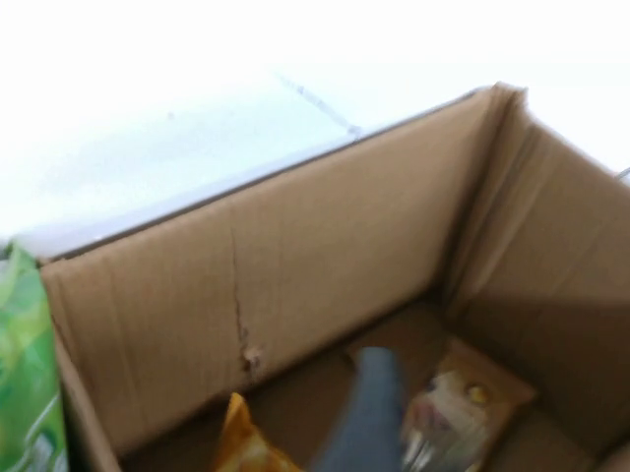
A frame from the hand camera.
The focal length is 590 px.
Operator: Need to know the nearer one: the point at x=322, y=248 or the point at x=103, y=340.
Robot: The point at x=103, y=340
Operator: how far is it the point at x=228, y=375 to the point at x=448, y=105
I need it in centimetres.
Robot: ~19.7 centimetres
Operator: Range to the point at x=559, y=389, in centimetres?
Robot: ~40.8 centimetres
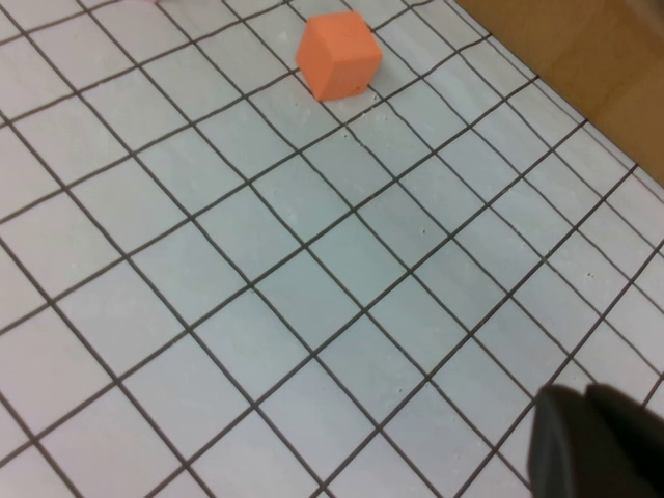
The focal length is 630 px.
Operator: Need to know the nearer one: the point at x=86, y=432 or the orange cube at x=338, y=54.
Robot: The point at x=86, y=432
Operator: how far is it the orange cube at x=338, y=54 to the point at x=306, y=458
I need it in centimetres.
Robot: ~22.5 centimetres
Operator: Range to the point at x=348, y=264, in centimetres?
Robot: ~34.8 centimetres
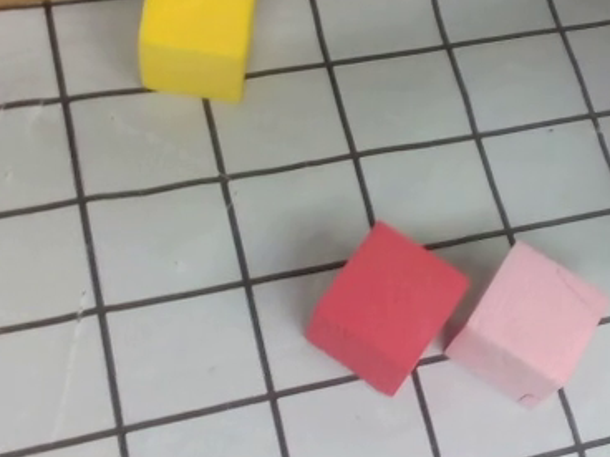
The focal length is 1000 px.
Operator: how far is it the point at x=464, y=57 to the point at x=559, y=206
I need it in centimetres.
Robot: ~7.0 centimetres
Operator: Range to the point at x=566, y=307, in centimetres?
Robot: ~31.2 centimetres
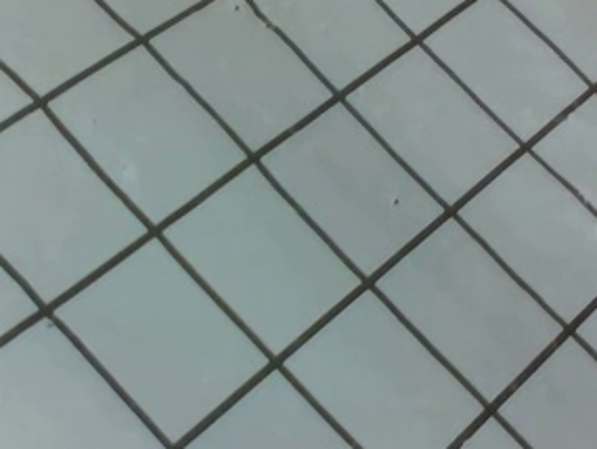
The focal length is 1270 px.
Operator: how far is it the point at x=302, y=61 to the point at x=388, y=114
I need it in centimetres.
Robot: ~3.1 centimetres
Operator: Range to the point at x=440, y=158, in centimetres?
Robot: ~39.2 centimetres
